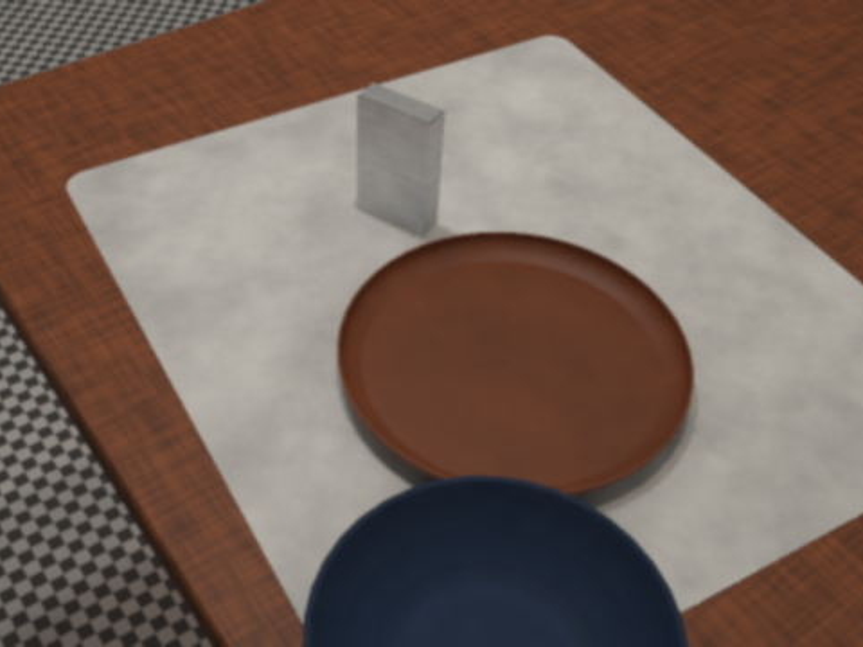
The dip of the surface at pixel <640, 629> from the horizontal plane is 47°.
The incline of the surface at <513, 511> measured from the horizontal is 52°.
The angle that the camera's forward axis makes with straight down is 44°.
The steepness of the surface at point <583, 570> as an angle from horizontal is 42°.
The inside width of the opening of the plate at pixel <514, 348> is 19.4 centimetres.
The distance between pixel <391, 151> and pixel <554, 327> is 14.5 centimetres.
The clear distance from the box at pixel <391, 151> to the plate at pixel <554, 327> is 2.1 centimetres.
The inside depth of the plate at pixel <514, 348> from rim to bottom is 1.2 centimetres.
